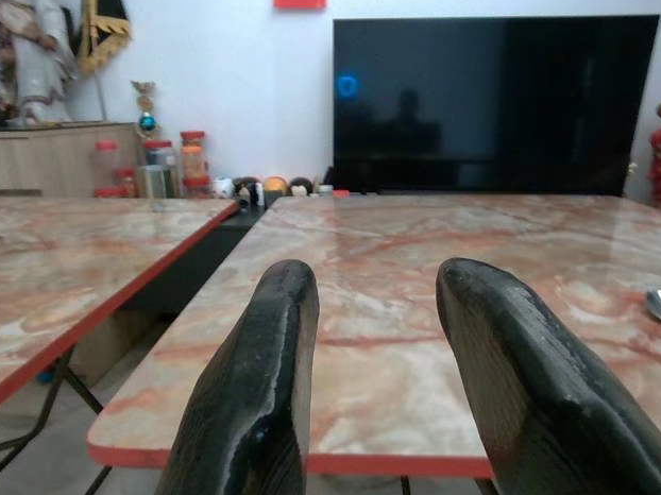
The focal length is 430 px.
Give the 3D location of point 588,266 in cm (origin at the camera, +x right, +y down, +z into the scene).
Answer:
(36.5, 2.7, 60.1)

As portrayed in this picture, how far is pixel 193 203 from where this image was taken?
1069mm

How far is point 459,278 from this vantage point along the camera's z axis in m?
0.087

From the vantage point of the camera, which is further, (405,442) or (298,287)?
(405,442)

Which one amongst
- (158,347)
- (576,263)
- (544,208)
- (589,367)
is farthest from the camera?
(544,208)

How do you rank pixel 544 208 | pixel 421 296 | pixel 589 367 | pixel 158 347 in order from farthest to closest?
pixel 544 208 > pixel 421 296 > pixel 158 347 > pixel 589 367

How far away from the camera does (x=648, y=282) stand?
0.545 meters

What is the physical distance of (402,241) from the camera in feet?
2.398

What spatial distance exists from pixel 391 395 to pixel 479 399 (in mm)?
277

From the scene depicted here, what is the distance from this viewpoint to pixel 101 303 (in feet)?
1.701

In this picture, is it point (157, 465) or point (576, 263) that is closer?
point (157, 465)

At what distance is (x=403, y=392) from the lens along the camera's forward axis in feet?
1.125

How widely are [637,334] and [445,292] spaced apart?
435 millimetres

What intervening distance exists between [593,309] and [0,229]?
1.027m

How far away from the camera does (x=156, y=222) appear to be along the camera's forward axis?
90.1cm

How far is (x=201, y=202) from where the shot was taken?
1069 mm

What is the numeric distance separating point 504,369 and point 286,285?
41 mm

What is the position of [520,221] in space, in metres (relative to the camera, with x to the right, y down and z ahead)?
(0.380, -0.051, 0.852)

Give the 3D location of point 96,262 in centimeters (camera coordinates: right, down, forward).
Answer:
(-35.9, 2.4, 66.0)

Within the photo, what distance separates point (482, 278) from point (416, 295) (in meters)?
0.443

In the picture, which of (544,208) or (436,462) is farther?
(544,208)

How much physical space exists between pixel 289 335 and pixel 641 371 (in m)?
0.412

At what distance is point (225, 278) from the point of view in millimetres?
587
